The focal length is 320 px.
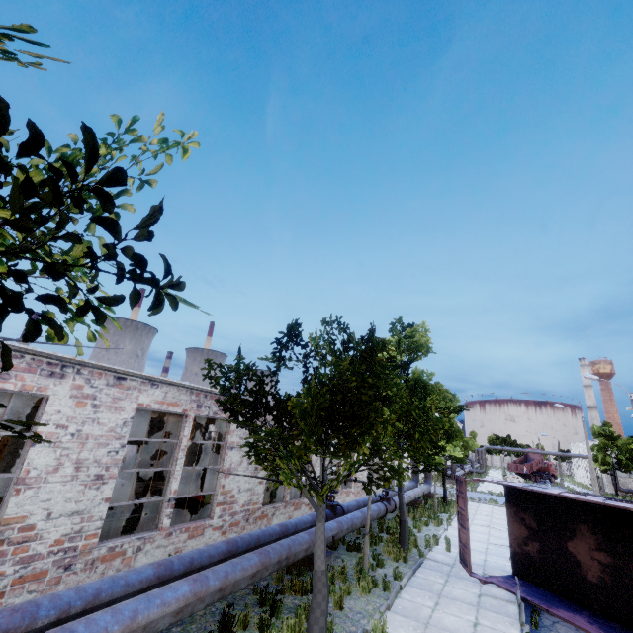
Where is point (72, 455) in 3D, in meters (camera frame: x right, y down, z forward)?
(-5.47, 3.12, 7.10)

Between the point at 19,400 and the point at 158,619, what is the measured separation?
7.81m

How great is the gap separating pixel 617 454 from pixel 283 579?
57.3 m

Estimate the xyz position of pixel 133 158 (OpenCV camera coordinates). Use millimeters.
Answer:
(-1256, -1080, 2166)

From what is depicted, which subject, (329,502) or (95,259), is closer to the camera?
(95,259)

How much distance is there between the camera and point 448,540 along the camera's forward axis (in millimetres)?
14320

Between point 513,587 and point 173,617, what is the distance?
416 inches

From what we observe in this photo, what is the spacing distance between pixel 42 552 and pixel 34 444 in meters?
2.21

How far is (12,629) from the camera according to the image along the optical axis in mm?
4367

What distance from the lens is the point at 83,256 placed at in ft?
5.86

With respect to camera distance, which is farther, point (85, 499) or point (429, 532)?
point (429, 532)

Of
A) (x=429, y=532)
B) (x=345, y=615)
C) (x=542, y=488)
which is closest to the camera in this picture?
(x=345, y=615)

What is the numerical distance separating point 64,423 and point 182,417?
3312 mm

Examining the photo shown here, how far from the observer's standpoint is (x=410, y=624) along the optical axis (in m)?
7.67

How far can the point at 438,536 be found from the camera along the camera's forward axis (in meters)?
15.1

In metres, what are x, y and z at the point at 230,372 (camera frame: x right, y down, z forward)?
(-2.18, 1.42, 8.05)

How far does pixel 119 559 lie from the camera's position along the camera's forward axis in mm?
7766

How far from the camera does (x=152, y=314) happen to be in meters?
1.94

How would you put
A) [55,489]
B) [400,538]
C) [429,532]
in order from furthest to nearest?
[429,532] > [400,538] > [55,489]

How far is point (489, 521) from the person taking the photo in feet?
66.3

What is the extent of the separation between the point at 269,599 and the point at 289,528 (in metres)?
2.38

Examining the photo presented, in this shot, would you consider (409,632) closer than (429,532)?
Yes

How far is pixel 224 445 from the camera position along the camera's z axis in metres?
11.2
